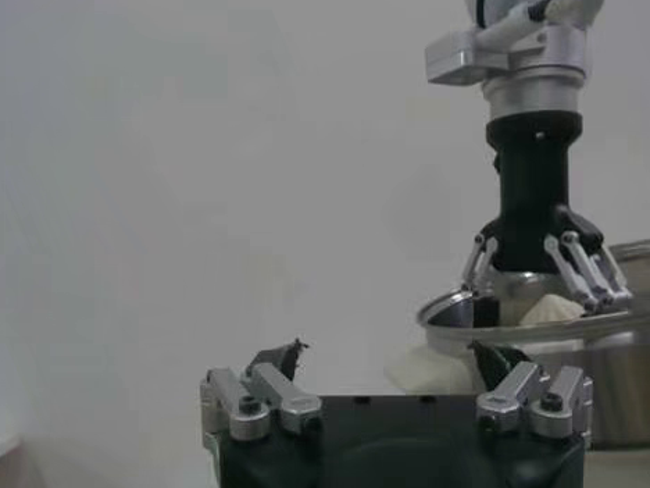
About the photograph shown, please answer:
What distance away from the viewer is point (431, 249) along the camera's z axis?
697mm

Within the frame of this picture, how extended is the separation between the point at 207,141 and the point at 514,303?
1.675ft

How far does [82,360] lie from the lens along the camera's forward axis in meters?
0.703

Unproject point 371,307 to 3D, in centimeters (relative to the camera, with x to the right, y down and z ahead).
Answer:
(7.3, 9.8, 70.3)

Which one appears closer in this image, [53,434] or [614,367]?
[614,367]

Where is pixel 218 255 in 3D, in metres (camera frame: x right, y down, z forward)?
(-0.156, 0.017, 0.696)

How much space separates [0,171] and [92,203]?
130 millimetres

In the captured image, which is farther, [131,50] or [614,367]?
[131,50]

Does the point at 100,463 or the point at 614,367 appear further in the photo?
the point at 100,463

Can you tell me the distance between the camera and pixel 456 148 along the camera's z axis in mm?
685

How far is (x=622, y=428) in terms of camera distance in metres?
0.235

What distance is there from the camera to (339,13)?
0.673 meters

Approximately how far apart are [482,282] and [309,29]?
0.497 m

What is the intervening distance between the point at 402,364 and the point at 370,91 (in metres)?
0.459

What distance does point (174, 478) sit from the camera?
71.7cm

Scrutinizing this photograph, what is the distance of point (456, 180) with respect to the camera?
688 millimetres

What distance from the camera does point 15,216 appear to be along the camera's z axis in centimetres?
68.7

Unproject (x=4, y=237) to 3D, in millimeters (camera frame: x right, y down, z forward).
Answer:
(-456, -10, 689)

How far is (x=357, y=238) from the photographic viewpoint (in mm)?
696

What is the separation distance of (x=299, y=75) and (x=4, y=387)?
2.062 feet

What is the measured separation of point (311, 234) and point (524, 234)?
1.347 ft
